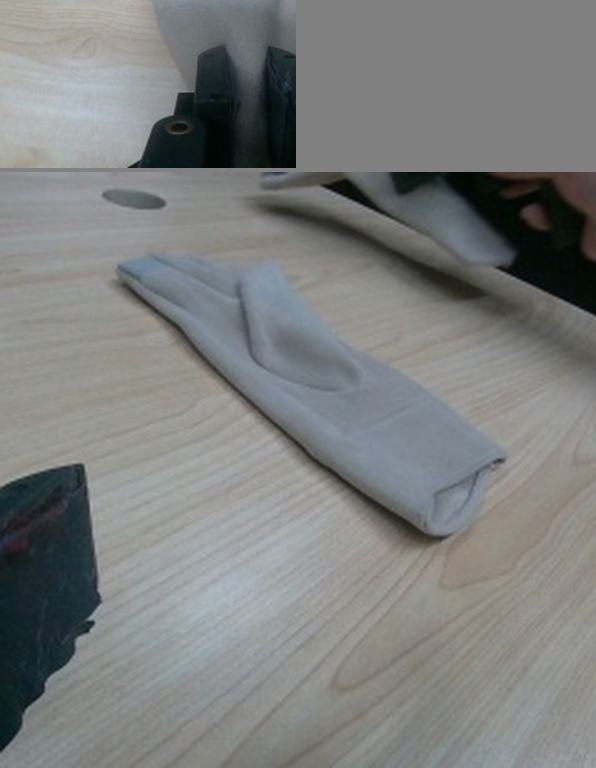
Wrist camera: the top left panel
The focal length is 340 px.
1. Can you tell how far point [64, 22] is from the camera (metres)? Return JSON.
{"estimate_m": 0.202}
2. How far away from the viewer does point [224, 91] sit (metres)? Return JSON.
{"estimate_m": 0.079}
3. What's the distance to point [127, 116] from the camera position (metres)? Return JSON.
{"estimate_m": 0.168}
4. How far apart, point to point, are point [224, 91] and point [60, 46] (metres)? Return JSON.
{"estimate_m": 0.134}
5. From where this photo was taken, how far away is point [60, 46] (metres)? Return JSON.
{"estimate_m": 0.194}
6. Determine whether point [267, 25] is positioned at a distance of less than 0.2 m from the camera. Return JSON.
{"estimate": true}
